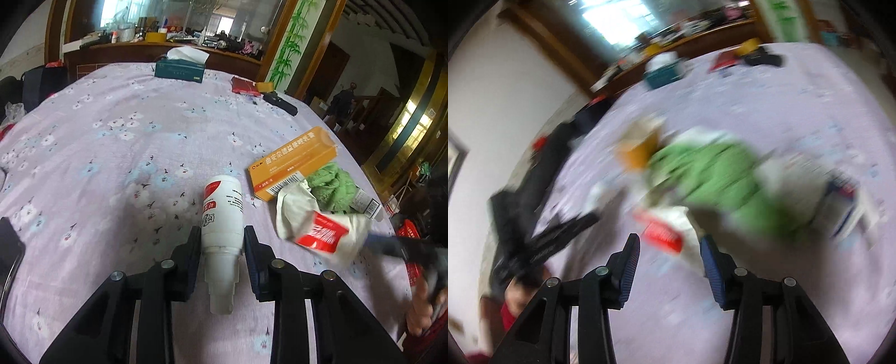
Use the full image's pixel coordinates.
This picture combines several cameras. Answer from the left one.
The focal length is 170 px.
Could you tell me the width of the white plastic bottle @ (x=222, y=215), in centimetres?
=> 2.6 centimetres.
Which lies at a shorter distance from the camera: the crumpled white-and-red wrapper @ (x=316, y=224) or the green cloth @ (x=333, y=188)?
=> The crumpled white-and-red wrapper.
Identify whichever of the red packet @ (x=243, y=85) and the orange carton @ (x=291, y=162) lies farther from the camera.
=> The red packet.
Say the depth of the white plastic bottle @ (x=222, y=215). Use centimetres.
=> 11.1 centimetres.
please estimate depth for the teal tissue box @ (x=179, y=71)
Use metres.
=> 0.402 metres.
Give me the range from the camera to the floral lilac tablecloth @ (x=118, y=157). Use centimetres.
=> 18.6 centimetres.
